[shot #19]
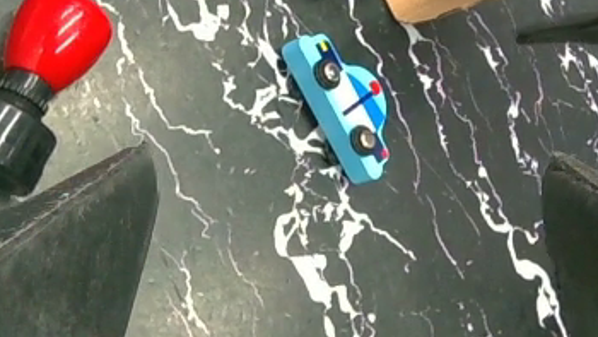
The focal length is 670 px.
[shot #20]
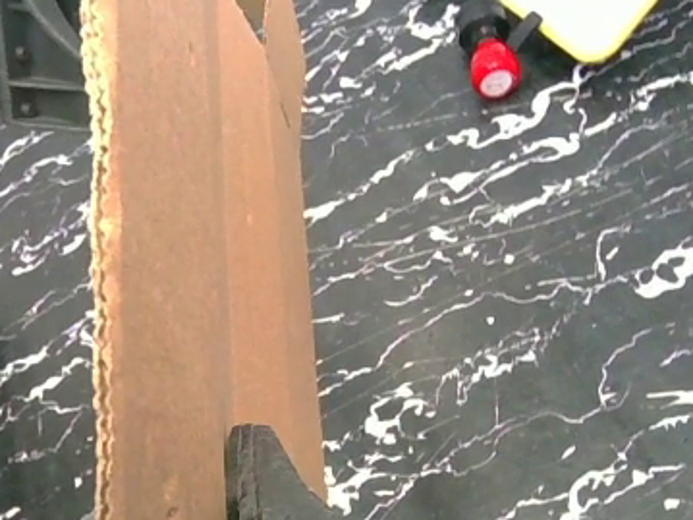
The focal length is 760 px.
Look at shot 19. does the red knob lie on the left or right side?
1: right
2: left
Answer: 2
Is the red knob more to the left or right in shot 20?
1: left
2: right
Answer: 2
